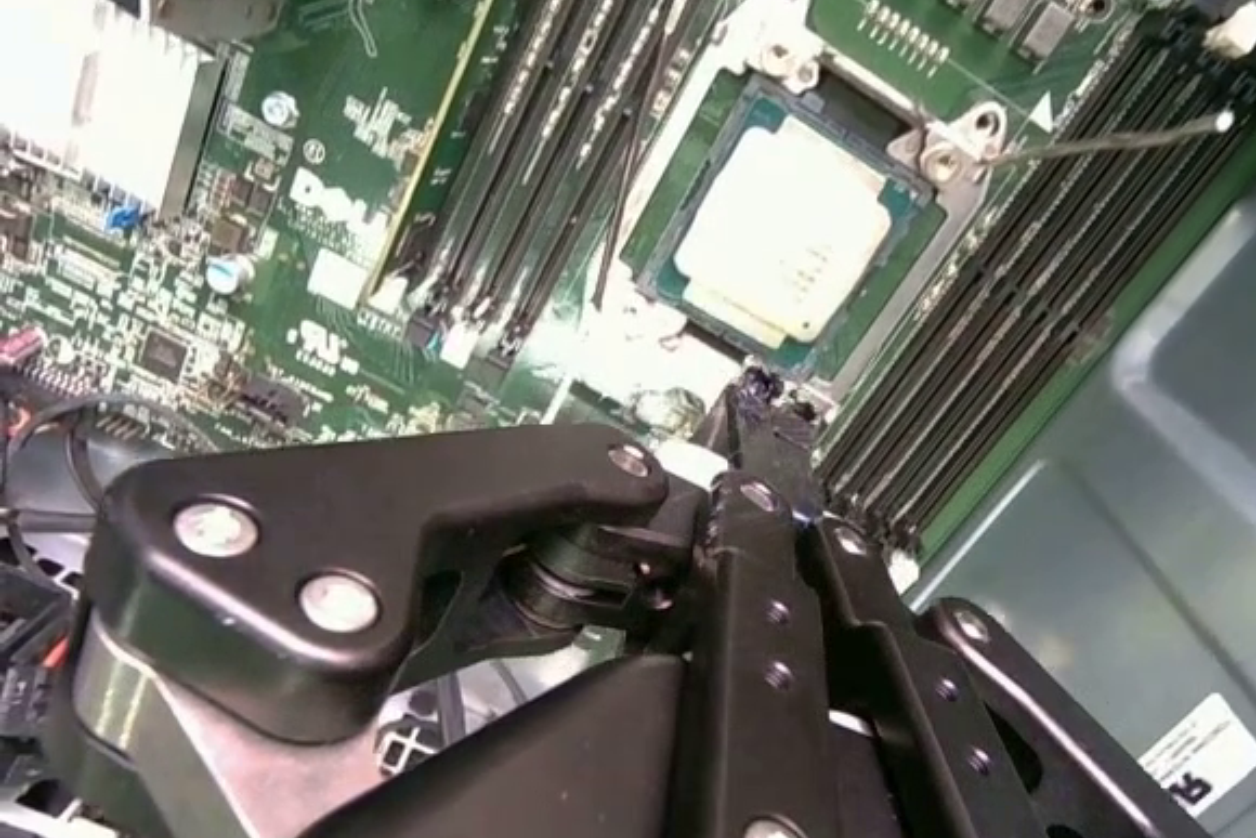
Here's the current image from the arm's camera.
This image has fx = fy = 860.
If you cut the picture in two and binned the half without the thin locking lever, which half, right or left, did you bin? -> left
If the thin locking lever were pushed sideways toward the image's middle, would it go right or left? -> left
